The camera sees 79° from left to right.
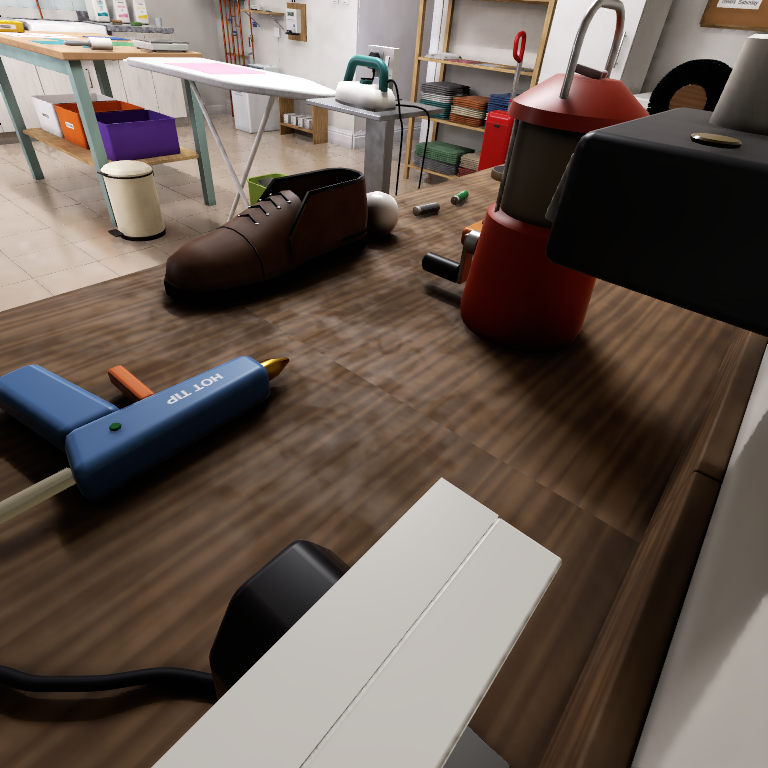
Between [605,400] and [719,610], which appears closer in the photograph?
[719,610]

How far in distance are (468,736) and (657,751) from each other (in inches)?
3.69

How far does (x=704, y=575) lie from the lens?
0.601ft

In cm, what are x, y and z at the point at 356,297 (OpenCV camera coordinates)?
(-3.1, -9.6, 51.3)

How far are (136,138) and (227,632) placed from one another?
3.329 metres

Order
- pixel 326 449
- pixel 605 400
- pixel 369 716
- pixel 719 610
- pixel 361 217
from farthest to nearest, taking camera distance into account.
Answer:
pixel 361 217
pixel 605 400
pixel 326 449
pixel 719 610
pixel 369 716

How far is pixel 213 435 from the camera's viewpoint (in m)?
0.335

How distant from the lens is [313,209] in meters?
0.520

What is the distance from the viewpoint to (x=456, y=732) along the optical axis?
3.24 inches

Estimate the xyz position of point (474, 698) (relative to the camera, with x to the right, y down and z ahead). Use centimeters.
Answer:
(1.7, 5.9, 8.6)

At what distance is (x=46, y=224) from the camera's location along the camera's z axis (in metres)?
2.723

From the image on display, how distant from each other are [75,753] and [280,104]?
5724mm

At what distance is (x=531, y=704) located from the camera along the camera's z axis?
21.6 centimetres

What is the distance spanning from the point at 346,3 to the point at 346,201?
478.1 cm

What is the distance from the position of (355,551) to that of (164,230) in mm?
2937

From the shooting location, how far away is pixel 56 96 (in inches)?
124.45

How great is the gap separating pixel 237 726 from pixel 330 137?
5.530 meters

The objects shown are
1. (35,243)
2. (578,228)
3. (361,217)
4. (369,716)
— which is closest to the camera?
(369,716)

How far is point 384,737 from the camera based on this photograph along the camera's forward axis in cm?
8.1

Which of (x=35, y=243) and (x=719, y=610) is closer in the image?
(x=719, y=610)

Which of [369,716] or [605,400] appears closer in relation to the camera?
[369,716]

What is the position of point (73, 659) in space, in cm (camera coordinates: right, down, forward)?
(-14.6, 12.9, 21.7)

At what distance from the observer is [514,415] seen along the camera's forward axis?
37.6 cm
